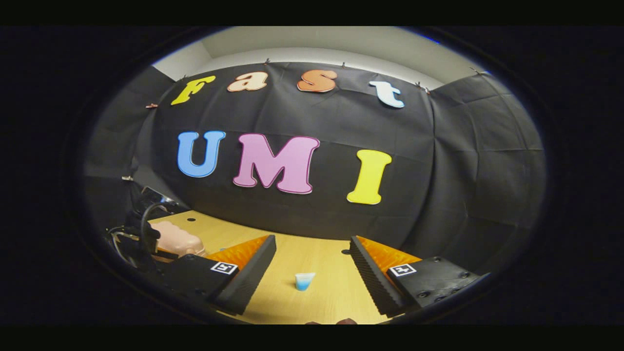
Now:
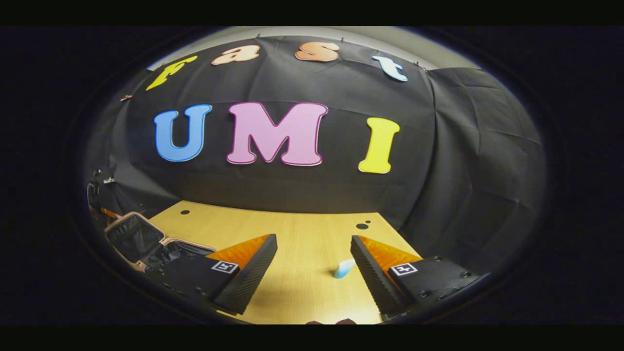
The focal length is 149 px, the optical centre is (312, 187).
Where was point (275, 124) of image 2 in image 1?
[274, 155]
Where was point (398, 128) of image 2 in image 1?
[389, 160]
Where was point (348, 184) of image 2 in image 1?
[337, 213]
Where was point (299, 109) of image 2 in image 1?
[295, 142]
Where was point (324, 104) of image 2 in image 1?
[317, 138]
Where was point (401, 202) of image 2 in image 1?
[393, 232]
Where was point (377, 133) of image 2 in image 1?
[366, 165]
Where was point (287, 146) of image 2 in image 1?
[283, 175]
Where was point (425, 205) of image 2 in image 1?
[420, 236]
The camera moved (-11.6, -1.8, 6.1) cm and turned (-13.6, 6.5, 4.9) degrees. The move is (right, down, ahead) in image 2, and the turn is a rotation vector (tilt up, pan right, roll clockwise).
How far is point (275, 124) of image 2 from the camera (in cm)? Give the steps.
In image 1: (274, 155)
Lens distortion: too large to triangulate
Estimated depth ≈ 47.7 cm
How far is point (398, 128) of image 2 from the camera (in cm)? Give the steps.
In image 1: (389, 160)
Lens distortion: too large to triangulate
Estimated depth ≈ 53.2 cm
